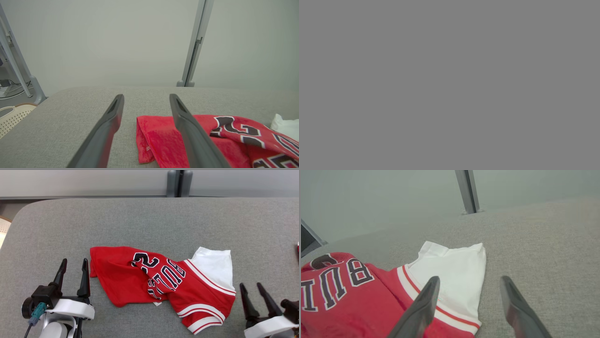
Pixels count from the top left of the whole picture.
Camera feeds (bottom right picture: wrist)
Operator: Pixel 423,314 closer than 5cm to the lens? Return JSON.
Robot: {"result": false}
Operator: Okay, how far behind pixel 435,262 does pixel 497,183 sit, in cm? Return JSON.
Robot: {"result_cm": 39.4}
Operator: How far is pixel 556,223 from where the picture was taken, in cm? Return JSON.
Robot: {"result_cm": 24.2}
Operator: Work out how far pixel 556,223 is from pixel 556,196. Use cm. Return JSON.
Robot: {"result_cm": 45.8}
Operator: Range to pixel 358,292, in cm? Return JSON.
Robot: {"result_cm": 17.4}
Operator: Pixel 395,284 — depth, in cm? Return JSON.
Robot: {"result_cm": 19.5}
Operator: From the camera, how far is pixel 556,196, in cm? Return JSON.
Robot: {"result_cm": 58.1}
